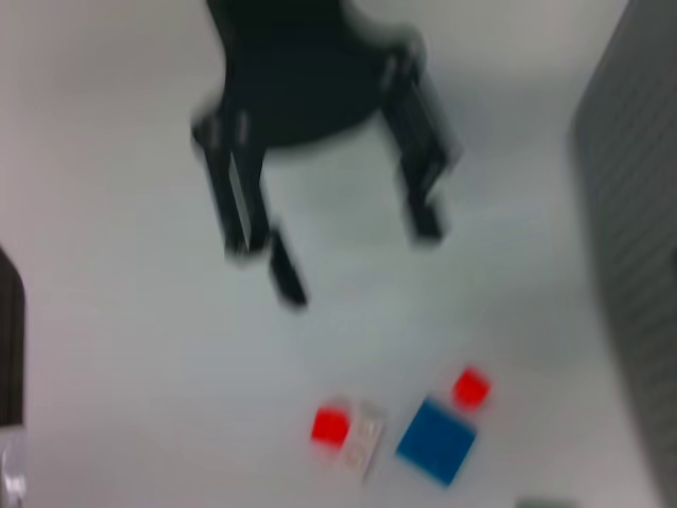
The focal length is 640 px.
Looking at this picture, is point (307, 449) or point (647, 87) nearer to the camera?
point (647, 87)

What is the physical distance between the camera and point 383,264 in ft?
1.212

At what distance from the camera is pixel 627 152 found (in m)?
0.298

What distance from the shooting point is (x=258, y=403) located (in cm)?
34.5

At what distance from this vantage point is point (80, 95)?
408 mm

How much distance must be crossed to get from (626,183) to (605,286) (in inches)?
2.32

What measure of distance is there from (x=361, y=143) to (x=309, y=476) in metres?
0.196

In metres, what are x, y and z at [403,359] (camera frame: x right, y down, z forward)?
(0.032, 0.056, 0.352)

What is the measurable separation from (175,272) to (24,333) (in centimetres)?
8.9

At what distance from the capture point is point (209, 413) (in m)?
0.344

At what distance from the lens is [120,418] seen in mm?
344

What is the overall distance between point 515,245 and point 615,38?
12.1cm

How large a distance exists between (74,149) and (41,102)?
0.137ft

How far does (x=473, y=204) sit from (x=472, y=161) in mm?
29

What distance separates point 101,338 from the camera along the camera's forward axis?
358mm

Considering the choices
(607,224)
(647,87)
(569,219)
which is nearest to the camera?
(647,87)

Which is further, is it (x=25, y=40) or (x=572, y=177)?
(x=25, y=40)

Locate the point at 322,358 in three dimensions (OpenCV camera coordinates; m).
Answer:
(-0.013, 0.056, 0.352)

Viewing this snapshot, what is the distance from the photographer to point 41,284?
14.51 inches

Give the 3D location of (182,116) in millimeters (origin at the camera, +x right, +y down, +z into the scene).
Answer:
(-101, -88, 402)

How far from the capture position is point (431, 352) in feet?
1.156

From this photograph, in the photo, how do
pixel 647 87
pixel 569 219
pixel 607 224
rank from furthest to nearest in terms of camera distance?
pixel 569 219 → pixel 607 224 → pixel 647 87

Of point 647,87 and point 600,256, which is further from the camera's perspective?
point 600,256
